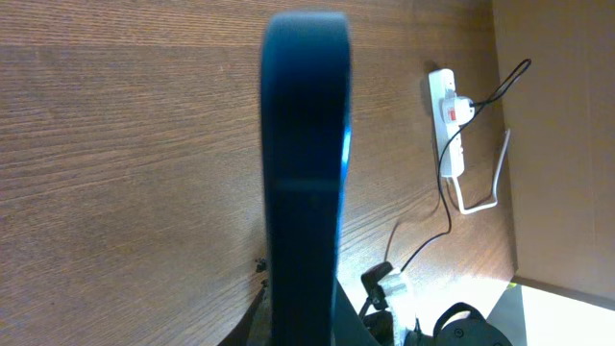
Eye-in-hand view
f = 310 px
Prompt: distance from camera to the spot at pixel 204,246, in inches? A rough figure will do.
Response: 12 in

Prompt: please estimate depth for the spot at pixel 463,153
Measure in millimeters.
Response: 695 mm

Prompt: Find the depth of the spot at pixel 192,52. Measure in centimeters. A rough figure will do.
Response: 30 cm

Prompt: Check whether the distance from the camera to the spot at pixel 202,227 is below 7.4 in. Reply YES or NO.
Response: NO

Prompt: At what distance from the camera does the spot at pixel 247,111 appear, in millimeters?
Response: 335 mm

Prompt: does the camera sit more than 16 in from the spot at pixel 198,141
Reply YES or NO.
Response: NO

